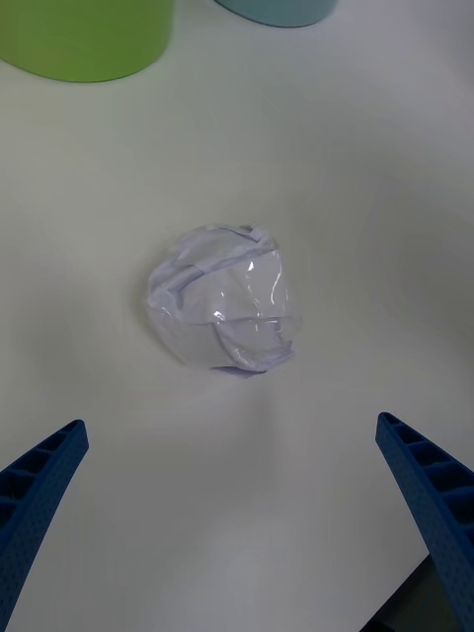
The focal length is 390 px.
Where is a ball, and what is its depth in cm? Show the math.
Location: (222, 301)
Edges: (145, 300), (290, 300)
Size in pixels = 290 - 145 = 145 px
Actual size ~ 6.8 cm
Depth = focal length * actual size / size in pixels = 390 * 6.8 / 145 = 18.3 cm
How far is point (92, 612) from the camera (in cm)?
18.1
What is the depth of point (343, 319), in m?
0.257
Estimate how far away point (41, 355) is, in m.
0.208
